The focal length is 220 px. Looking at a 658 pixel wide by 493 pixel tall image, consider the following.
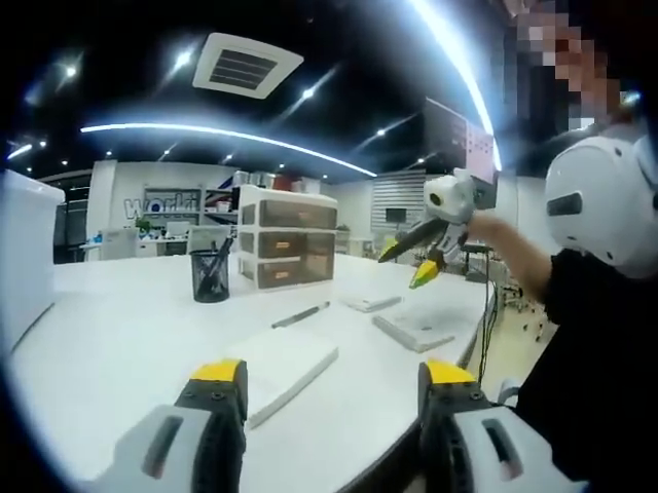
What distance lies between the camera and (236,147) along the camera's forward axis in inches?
153.96

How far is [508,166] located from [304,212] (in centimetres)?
518.3

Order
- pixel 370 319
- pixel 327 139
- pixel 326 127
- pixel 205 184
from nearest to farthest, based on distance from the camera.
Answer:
pixel 370 319 → pixel 326 127 → pixel 327 139 → pixel 205 184

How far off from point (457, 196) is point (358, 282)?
0.38 metres

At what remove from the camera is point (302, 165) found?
5.30 metres

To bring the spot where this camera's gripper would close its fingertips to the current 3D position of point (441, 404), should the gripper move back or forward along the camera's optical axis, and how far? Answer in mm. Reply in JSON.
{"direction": "back", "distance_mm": 62}

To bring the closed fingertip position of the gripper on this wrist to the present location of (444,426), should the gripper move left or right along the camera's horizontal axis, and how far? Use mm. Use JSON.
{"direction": "right", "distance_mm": 41}

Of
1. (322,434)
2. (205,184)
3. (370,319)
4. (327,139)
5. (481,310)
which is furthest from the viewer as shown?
(205,184)

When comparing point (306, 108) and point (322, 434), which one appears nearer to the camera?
point (322, 434)

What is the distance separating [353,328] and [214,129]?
389.6cm

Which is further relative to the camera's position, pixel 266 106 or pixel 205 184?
pixel 205 184

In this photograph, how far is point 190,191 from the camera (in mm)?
4107

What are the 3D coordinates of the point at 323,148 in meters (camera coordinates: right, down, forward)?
(-0.221, -2.398, 4.190)

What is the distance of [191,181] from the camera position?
13.696ft

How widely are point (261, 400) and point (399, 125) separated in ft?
12.99

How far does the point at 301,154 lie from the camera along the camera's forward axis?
15.008 ft

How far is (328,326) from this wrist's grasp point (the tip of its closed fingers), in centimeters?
21.0

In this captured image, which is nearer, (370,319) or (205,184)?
(370,319)

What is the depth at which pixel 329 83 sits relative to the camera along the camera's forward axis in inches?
81.70

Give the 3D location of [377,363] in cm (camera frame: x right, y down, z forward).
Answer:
(5.1, 11.9, 22.9)

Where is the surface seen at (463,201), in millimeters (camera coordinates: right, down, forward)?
(204, -93, 290)

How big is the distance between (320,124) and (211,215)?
318.1 centimetres

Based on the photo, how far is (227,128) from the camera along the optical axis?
2.97 metres

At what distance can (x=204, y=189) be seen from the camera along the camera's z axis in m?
4.25

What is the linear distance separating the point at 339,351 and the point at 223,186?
5.70 metres

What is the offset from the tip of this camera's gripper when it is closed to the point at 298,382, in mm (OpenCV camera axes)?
(-29, 59, 48)

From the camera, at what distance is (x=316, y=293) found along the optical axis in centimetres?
49.6
